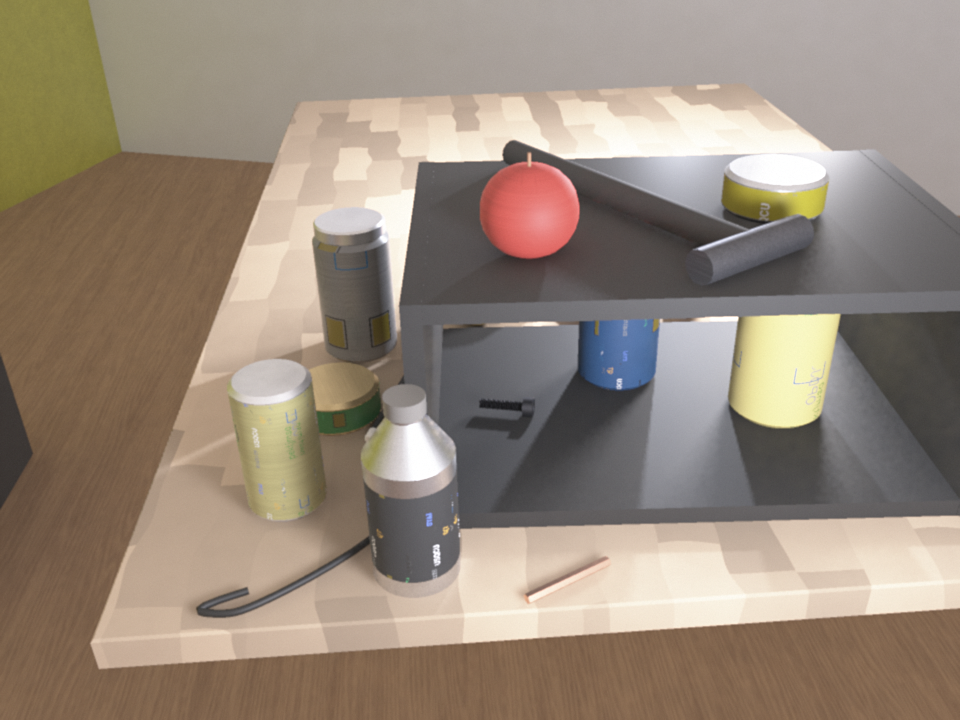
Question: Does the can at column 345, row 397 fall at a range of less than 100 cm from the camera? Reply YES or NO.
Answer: YES

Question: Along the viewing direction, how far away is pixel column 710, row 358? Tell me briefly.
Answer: Depth: 95.3 cm.

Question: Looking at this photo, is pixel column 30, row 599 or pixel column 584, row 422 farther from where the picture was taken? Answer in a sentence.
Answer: It would be pixel column 30, row 599.

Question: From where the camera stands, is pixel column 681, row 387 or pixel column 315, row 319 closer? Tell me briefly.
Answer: pixel column 681, row 387

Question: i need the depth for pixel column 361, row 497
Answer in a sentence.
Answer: Its depth is about 79.6 cm.

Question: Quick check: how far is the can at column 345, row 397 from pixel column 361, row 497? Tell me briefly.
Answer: Roughly 11.3 cm.

